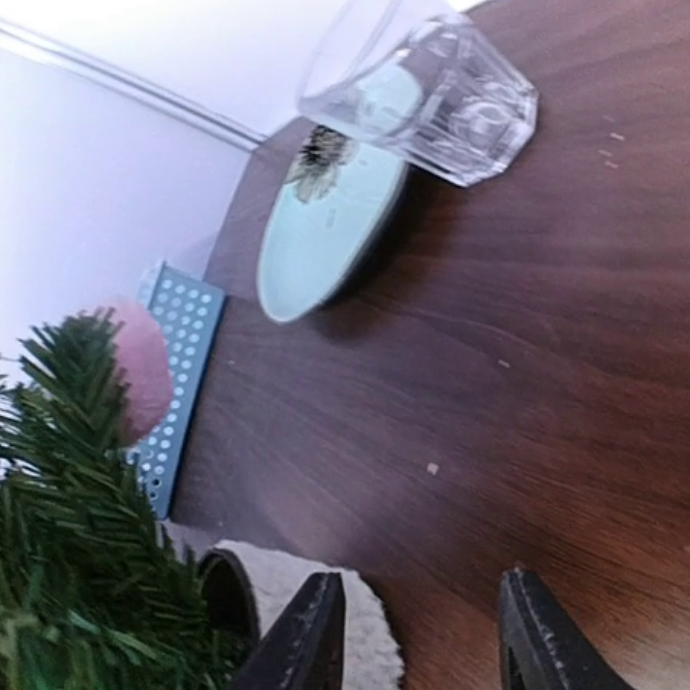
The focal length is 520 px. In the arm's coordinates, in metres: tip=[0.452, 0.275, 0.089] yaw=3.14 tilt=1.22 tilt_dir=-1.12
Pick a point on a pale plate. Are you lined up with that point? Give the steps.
Pale plate: at (316, 241)
Spot straight below the gripper: (610, 592)
Error right in the image ≈ -0.170 m
Error up in the image ≈ 0.247 m
Image right, in the arm's axes = (cos(yaw), sin(yaw)) = (cos(3.14), sin(3.14)) = (-1.000, 0.002)
Image up, in the arm's axes = (-sin(yaw), cos(yaw)) = (-0.002, -1.000)
Move = error right * image right + error up * image up = -0.170 * (-1.000, 0.002) + 0.247 * (-0.002, -1.000) = (0.170, -0.247) m
Target = tip + move = (0.452, 0.275) + (0.170, -0.247) = (0.622, 0.028) m
Distance to move = sqrt(0.170^2 + (-0.247)^2) = 0.300 m
Lined up (within 0.02 m)? 0.300 >= 0.02, so no
